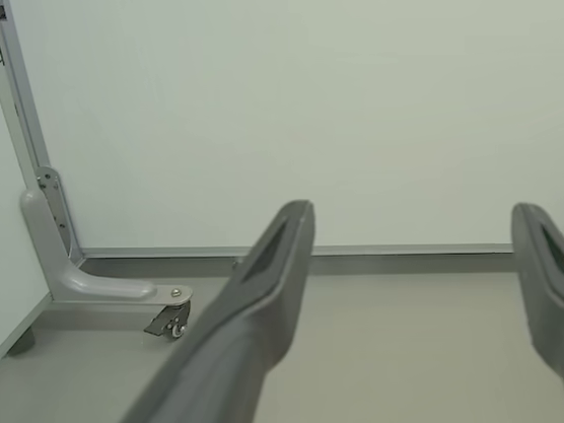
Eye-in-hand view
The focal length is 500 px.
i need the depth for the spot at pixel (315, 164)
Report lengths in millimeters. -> About 849 millimeters.
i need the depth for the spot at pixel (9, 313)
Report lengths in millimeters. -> About 780 millimeters.
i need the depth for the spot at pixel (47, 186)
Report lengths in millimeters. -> About 920 millimeters.
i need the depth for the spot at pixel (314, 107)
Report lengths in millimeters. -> About 803 millimeters.
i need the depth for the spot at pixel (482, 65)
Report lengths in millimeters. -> About 732 millimeters.
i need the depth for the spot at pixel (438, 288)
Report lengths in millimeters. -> About 900 millimeters.
